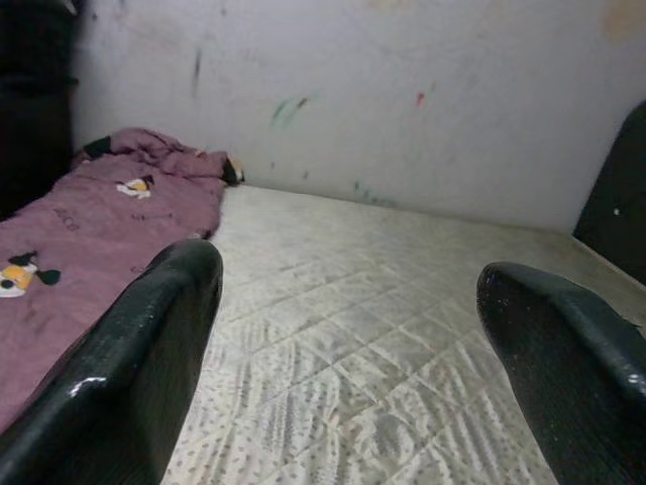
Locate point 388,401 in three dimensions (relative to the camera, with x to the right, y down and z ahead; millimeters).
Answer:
(95, 245, 623)

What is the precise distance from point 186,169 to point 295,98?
414 millimetres

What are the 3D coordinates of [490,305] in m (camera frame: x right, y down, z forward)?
(0.039, 0.016, 0.098)

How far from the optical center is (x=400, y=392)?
0.645 m

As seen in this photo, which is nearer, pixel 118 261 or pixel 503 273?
pixel 503 273

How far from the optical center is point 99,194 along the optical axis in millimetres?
1024

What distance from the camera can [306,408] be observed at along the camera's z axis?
0.583 metres

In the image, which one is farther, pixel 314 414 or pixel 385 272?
pixel 385 272

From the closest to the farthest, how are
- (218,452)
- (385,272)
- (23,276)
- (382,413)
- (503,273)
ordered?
(503,273) → (218,452) → (382,413) → (23,276) → (385,272)

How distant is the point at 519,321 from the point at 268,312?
717 millimetres

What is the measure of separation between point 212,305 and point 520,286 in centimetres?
6.9

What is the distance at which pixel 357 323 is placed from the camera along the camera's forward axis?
0.793 metres

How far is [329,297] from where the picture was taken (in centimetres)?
86.1

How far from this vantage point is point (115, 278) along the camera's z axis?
2.449 ft

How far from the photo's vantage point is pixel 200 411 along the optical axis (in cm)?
54.7

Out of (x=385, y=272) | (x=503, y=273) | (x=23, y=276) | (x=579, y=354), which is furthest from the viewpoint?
(x=385, y=272)

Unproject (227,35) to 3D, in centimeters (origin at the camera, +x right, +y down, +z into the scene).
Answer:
(-29.9, -62.3, 124.5)

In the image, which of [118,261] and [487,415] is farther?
[118,261]

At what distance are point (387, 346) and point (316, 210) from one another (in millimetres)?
643

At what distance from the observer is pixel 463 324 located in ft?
2.815

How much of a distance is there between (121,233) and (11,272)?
8.50 inches

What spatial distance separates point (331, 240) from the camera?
3.666 ft

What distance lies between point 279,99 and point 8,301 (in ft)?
3.091
